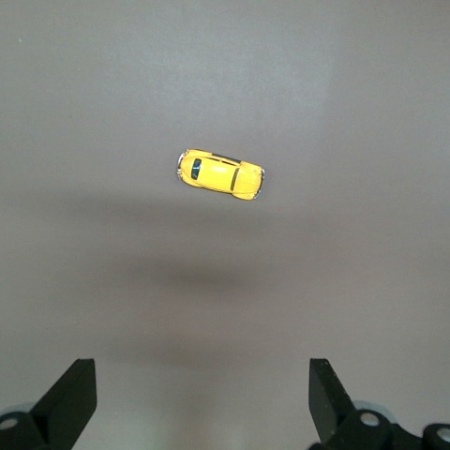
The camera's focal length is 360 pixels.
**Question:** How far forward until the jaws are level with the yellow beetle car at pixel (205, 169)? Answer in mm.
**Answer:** The along-axis distance from the fingertips to the yellow beetle car at pixel (205, 169) works out to 298 mm.

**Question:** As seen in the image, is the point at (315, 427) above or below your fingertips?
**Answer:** In the image, the point at (315, 427) is below the fingertips.

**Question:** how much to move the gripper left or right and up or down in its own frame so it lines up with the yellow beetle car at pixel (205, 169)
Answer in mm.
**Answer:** To line the gripper up with the yellow beetle car at pixel (205, 169) in its own frame, it should move 15 mm to the left and 111 mm up.

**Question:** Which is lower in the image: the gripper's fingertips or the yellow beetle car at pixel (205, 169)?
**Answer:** The gripper's fingertips are lower in the image.

